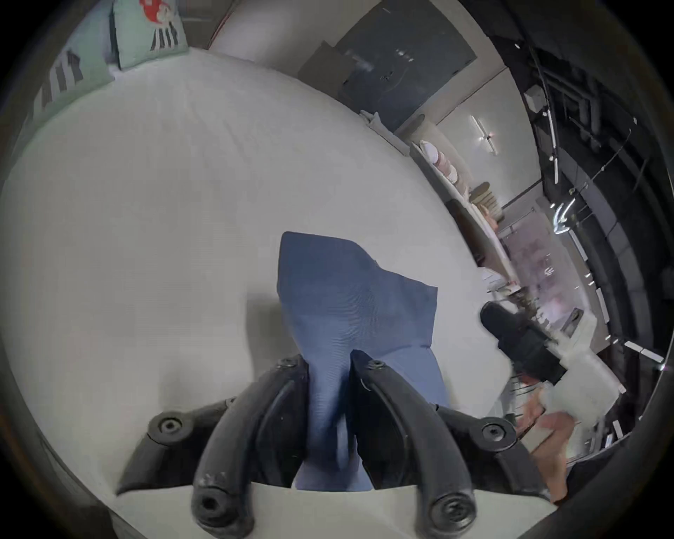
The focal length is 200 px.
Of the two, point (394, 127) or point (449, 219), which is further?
point (394, 127)

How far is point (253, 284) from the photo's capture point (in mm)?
167

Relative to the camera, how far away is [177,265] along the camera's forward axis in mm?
132

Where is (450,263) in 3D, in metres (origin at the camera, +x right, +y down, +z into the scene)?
(0.325, -0.017, 0.519)

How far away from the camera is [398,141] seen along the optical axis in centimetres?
94.6

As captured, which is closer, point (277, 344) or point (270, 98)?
point (277, 344)

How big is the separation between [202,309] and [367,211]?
1.012 ft

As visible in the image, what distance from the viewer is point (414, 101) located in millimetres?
2022

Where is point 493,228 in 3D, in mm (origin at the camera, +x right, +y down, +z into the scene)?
(4198, -1098, 4254)

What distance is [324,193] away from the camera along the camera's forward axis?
0.302m

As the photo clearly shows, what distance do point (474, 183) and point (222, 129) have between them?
4768 mm

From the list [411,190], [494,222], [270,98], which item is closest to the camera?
[270,98]

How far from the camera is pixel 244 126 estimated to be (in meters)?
0.270

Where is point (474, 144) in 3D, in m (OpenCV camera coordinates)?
(2.449, -2.245, 2.568)

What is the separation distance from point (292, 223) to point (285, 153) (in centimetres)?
16.3

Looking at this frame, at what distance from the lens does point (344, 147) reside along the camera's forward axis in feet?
1.539

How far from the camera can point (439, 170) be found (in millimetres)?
2425

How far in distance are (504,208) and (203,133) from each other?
21.430 feet

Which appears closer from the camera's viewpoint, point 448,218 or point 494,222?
point 448,218

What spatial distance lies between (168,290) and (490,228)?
5459 millimetres

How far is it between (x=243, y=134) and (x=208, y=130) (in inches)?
2.41

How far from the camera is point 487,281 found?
2.047m

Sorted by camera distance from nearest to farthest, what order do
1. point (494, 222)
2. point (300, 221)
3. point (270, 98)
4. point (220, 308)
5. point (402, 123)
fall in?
point (220, 308) → point (300, 221) → point (270, 98) → point (402, 123) → point (494, 222)
